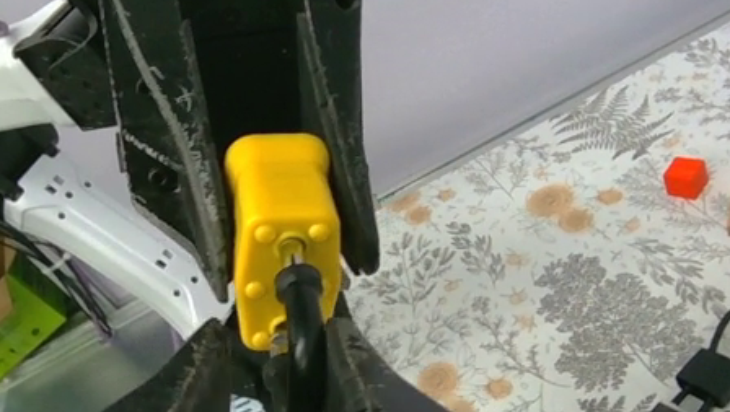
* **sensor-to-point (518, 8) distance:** 32.9 inches
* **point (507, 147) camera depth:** 31.7 inches
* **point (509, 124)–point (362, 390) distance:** 32.8 inches
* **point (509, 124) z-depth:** 35.6 inches
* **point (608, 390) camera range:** 21.6 inches
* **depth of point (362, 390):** 3.9 inches
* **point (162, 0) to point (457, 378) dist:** 19.1 inches
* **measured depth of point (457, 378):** 24.1 inches
